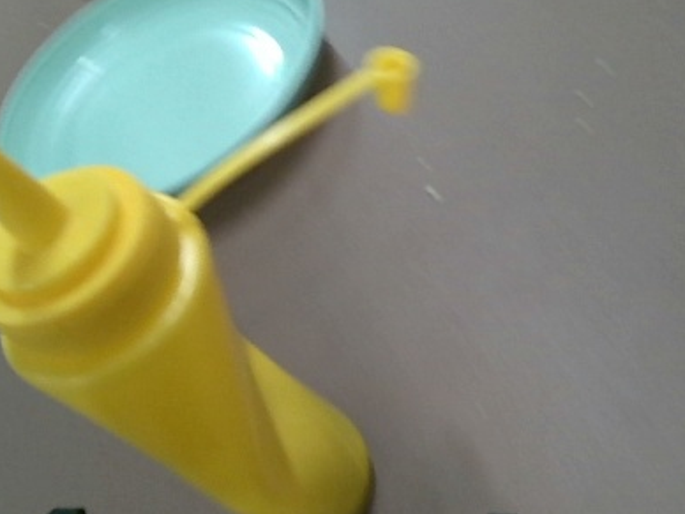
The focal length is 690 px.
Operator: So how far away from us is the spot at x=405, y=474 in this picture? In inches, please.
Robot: 9.2 in.
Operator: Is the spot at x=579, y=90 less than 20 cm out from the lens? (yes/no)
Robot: No.
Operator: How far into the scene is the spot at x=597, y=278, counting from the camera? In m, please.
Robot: 0.250 m.
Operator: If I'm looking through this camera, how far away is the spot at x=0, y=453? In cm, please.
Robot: 29.6 cm.
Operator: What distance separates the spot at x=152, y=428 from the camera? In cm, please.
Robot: 15.1 cm.
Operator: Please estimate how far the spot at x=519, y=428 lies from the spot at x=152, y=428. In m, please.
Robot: 0.130 m.
